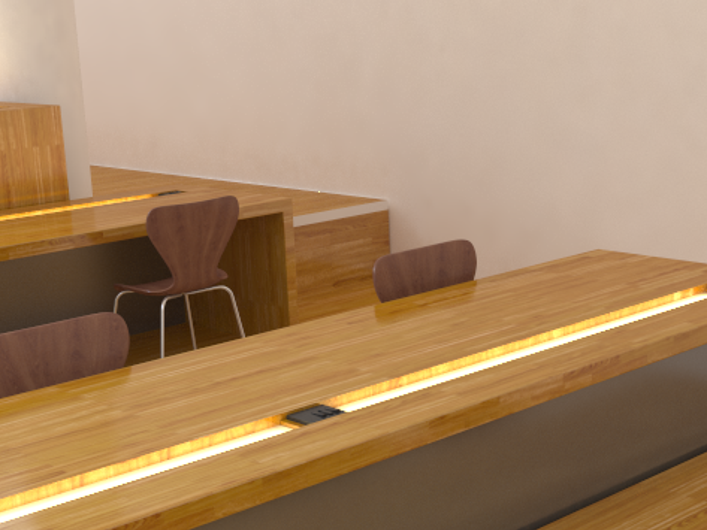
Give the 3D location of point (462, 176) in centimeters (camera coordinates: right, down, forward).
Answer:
(51, -41, 626)

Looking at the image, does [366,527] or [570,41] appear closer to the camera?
[366,527]

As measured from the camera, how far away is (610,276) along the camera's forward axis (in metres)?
3.55

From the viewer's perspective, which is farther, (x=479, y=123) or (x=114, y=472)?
(x=479, y=123)

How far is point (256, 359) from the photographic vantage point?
288 centimetres

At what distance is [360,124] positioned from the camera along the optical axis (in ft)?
22.1

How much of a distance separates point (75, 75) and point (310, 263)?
4.50ft

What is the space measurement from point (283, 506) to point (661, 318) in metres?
1.23

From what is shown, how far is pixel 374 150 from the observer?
6.68 m

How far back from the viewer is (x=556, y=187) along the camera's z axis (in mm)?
5844

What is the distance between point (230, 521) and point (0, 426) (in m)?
0.59

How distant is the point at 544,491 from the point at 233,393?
67 centimetres

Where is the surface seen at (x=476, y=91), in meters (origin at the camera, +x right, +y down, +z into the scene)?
(0.56, -0.79, 6.11)

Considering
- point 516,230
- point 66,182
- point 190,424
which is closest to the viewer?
point 190,424

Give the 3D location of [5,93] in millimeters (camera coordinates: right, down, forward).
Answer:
(-1495, -735, 5817)

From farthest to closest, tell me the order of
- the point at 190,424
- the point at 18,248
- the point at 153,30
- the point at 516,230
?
1. the point at 153,30
2. the point at 516,230
3. the point at 18,248
4. the point at 190,424

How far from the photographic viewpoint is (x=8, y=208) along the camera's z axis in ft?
17.4

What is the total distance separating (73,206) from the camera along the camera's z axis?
5.30m

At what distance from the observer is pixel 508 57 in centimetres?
593

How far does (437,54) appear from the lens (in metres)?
6.26

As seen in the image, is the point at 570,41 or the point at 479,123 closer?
the point at 570,41

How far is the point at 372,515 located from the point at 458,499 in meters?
0.23

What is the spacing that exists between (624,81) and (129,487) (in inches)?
151
